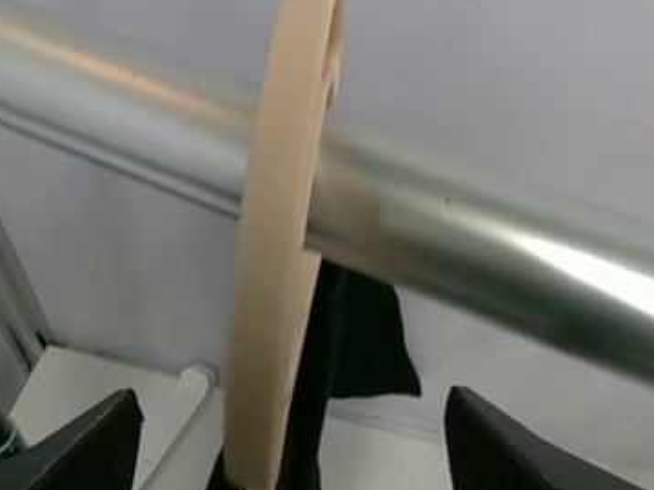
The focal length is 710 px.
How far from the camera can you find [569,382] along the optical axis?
53.4 cm

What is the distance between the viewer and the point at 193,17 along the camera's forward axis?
0.369 metres

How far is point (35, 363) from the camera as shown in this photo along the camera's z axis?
656 millimetres

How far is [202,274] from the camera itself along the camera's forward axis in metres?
0.537

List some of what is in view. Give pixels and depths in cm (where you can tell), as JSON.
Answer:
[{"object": "rail", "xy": [584, 269], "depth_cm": 8.7}, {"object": "wooden hanger hook", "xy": [284, 205]}]

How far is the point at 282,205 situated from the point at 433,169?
21 millimetres

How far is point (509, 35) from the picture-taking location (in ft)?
1.110

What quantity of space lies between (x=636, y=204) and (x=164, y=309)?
0.368 meters

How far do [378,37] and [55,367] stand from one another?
0.461 m

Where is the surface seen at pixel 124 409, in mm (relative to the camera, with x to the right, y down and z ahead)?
(-40, 32, 135)

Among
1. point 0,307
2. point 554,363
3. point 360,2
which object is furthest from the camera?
point 0,307

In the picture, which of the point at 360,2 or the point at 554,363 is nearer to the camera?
the point at 360,2

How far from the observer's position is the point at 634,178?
1.255 feet

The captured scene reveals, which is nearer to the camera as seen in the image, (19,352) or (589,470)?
(589,470)

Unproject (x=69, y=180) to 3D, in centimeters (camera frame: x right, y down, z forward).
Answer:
(-17.8, -4.4, 49.1)

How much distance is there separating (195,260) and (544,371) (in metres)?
0.274

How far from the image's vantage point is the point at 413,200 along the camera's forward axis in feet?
0.299

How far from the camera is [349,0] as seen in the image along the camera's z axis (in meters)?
0.343
